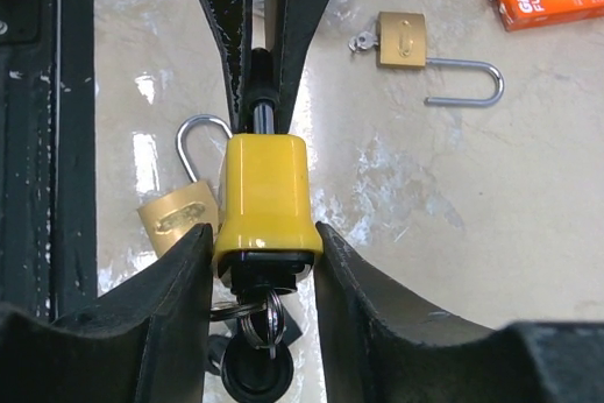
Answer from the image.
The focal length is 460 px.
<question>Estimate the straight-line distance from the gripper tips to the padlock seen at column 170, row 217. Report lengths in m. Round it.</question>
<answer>0.27 metres from the fingertips.</answer>
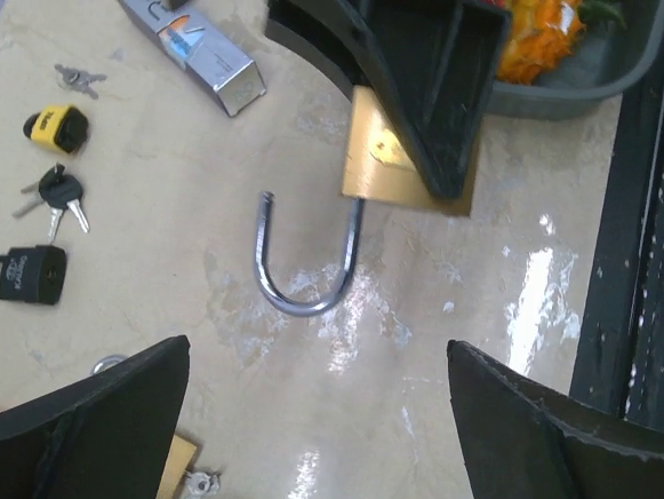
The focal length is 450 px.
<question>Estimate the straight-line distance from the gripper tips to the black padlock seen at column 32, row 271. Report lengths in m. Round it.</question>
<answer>0.38 metres from the fingertips.</answer>
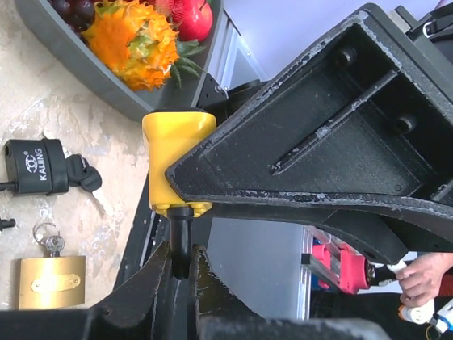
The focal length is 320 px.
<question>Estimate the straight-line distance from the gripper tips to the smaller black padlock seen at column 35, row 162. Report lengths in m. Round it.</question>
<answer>0.22 metres from the fingertips.</answer>
